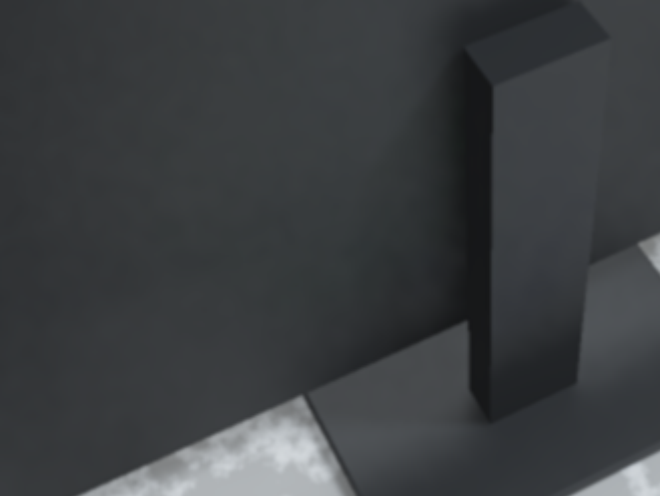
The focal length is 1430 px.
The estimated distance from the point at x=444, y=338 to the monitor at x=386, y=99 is 261 mm.
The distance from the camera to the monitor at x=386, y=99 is 586 mm.
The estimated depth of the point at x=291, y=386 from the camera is 715 mm.
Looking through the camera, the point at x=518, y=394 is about 771 mm away.
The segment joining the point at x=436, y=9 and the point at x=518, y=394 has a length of 280 mm.
